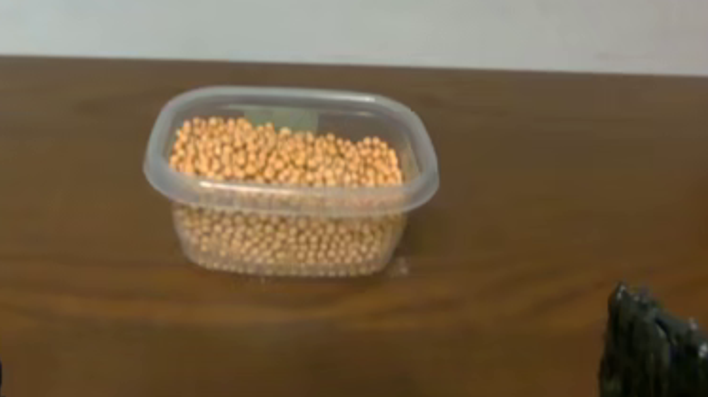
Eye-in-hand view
Work out how far the point at [455, 203] is from the camera's viewpoint. Use centimeters.

44.2 cm from the camera.

Work out how far the point at [201, 176] is from the camera's viewpoint. Use centimeters.

33.2 cm from the camera.

Work out how far the point at [563, 36] is from the camera's viewpoint. Use centimeters.

63.7 cm from the camera.

Work out how far the point at [531, 165] is from the camera's viewpoint. Use centimeters.

49.6 cm from the camera.

